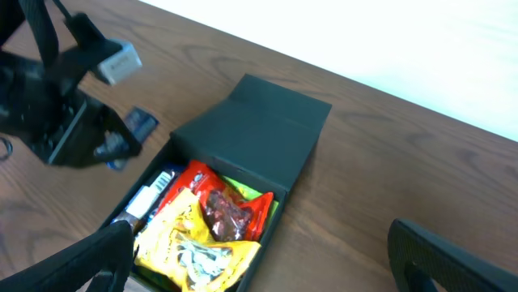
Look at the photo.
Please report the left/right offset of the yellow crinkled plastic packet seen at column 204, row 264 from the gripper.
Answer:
Left by 6.3 cm.
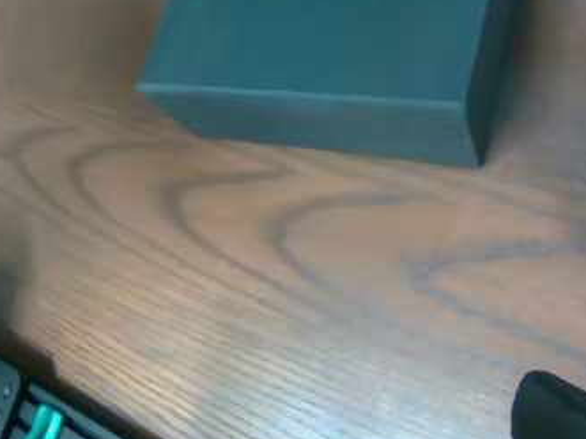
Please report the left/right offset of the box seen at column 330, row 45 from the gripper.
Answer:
Right by 5.5 cm.
